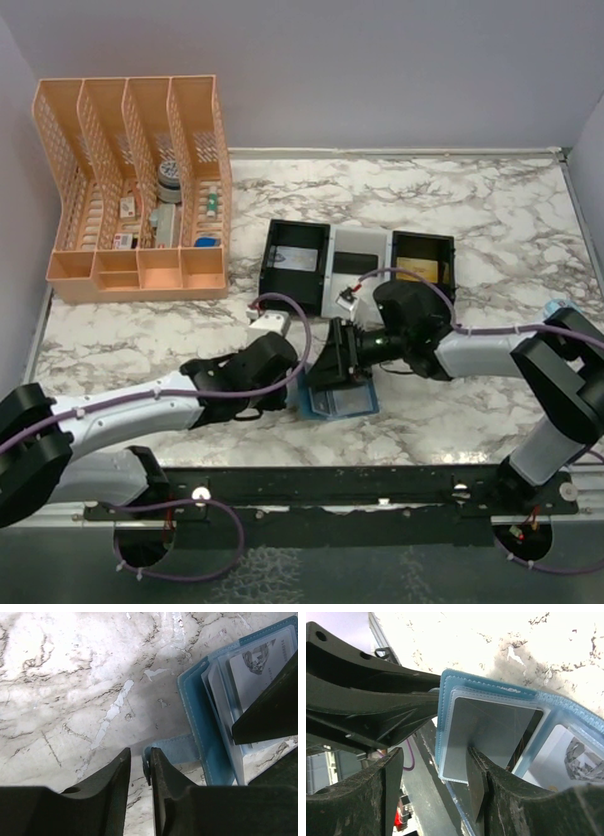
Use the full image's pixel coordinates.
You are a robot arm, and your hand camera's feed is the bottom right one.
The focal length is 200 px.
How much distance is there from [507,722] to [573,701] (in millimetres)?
38

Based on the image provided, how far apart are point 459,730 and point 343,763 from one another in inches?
84.39

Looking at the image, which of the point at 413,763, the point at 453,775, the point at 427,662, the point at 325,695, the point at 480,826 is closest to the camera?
the point at 480,826

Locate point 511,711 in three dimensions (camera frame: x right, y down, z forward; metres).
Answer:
(0.034, -0.007, 0.125)

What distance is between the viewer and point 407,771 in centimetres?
61.0

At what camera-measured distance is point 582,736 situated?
0.11 metres

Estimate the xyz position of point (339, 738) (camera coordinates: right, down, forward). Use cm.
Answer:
(-9.1, 1.2, 15.4)

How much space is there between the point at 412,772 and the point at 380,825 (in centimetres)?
47.0

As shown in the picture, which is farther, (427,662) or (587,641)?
(427,662)

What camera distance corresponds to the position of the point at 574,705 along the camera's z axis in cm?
11.4

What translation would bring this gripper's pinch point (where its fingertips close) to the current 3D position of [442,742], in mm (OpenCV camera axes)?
(5, -5, 6)

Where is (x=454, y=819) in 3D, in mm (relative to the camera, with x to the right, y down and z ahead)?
(-1, 162, 341)

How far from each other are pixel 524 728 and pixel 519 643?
5.8 centimetres

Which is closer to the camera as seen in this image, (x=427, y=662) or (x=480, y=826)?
(x=480, y=826)

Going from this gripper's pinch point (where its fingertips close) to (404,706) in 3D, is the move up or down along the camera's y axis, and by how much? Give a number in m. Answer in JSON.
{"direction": "up", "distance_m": 0.033}

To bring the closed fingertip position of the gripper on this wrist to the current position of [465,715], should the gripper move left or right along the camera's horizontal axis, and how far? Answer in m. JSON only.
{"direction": "right", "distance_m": 0.021}

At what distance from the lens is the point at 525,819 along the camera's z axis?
52 mm

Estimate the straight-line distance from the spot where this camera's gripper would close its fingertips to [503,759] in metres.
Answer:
0.05

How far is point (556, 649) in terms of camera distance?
118 mm

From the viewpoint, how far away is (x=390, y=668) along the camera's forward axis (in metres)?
0.16

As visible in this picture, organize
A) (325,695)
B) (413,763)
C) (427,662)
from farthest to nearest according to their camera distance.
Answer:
1. (413,763)
2. (427,662)
3. (325,695)

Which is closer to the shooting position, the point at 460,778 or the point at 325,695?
the point at 325,695

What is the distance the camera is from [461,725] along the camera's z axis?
13.7cm

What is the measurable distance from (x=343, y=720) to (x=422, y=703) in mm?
61

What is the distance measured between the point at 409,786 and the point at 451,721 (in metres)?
0.57

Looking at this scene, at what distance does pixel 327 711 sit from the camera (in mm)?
120

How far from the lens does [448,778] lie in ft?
0.58
